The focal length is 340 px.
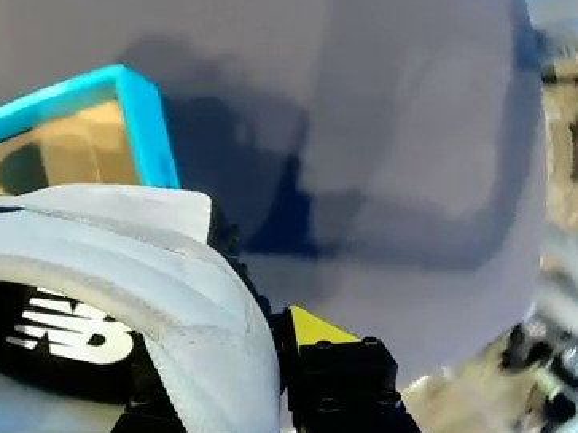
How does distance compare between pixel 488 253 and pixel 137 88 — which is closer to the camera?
pixel 137 88

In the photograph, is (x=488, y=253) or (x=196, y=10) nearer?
(x=196, y=10)

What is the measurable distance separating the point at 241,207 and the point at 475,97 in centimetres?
38.0

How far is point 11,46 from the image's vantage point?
269 mm

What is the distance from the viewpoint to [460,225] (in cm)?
48.7

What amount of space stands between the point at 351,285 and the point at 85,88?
1.322ft

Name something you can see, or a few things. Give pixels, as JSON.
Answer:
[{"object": "shoe", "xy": [80, 252]}]

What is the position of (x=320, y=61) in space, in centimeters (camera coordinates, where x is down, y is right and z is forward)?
(-18.2, 4.0, 36.7)

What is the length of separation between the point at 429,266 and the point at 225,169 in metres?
0.341

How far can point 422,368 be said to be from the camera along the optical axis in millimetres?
569

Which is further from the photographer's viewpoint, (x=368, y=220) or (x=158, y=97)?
(x=368, y=220)

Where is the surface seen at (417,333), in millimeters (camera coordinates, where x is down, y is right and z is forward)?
(207, 224, 532)

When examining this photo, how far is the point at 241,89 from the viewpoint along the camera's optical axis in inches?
14.05

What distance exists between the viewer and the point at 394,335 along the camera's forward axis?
517 mm

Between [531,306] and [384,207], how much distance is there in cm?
52.8

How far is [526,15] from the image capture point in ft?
1.364

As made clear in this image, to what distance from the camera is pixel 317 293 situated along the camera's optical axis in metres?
0.456

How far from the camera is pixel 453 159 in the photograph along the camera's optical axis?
45.0 cm
